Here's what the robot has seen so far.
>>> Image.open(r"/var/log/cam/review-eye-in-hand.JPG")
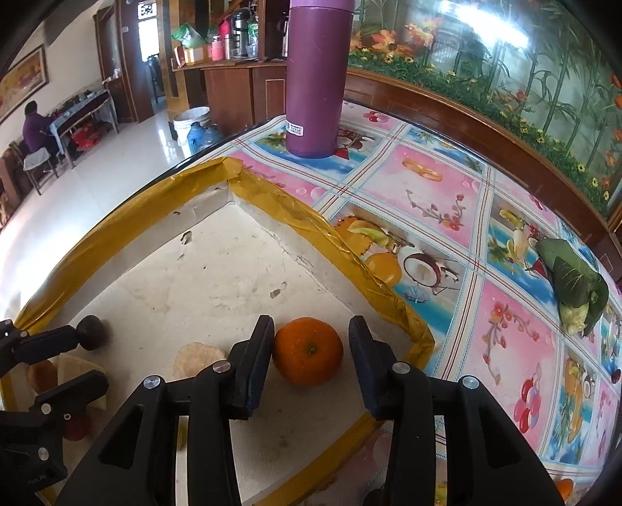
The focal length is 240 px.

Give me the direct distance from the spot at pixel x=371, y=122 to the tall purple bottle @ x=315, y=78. About 15.6 cm.
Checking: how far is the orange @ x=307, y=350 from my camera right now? About 10.1 cm.
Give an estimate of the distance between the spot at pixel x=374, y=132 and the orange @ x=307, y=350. About 30.9 cm.
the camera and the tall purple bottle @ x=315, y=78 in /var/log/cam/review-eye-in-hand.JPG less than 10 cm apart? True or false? False.
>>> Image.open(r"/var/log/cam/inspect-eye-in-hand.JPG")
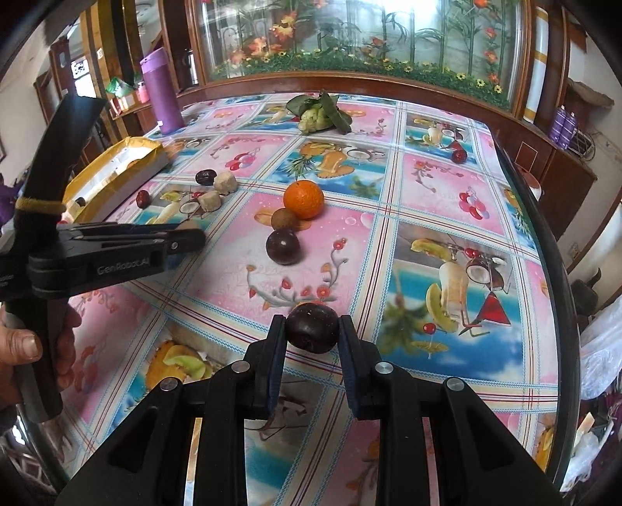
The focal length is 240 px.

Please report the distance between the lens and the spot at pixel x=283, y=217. About 18.5 cm.
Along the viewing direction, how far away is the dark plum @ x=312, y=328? About 11.0 cm.
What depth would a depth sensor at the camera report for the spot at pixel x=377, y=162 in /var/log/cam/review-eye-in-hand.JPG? About 26.1 cm.
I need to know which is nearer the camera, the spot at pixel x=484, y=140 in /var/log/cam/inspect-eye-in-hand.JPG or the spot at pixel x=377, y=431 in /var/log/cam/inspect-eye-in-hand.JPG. The spot at pixel x=377, y=431 in /var/log/cam/inspect-eye-in-hand.JPG.
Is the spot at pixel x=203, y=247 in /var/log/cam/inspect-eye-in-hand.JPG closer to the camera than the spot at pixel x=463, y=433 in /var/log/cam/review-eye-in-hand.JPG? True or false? False.
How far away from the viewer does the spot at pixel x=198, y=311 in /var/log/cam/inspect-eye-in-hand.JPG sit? About 15.7 cm.
